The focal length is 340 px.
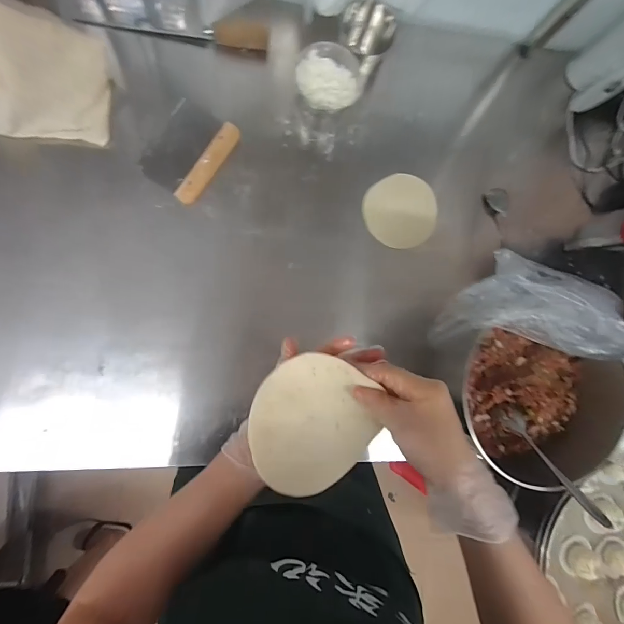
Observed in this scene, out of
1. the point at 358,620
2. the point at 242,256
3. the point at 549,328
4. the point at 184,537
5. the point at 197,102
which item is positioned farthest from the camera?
the point at 197,102

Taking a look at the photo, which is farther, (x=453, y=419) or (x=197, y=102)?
(x=197, y=102)

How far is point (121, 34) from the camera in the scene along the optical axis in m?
0.62

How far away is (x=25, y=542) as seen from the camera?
104.4 centimetres

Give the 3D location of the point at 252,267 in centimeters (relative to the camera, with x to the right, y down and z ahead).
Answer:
(-10.9, -8.0, 61.1)

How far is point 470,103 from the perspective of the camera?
81.8 cm

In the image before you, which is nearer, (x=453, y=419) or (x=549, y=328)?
(x=453, y=419)

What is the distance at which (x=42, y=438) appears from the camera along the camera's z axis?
48.7 centimetres

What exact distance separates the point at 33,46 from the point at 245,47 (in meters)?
0.30

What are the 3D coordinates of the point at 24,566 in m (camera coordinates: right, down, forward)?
(-0.915, 0.809, 1.040)

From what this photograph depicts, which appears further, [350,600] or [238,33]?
[238,33]

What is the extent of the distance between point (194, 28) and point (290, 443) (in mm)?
661

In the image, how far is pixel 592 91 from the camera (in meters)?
0.63

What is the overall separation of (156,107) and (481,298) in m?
0.74

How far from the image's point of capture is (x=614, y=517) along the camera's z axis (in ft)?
2.73

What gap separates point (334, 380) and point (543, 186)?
0.65 m

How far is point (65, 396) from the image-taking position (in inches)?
19.69

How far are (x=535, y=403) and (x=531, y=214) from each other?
412 millimetres

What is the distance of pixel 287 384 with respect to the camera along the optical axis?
31.9 centimetres

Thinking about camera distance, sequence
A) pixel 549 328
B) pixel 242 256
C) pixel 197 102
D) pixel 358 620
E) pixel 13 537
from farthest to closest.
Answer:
1. pixel 13 537
2. pixel 197 102
3. pixel 242 256
4. pixel 549 328
5. pixel 358 620

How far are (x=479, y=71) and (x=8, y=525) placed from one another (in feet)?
5.81

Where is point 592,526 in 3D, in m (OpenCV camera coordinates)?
(0.704, 0.540, 0.861)

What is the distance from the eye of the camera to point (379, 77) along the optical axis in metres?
0.78
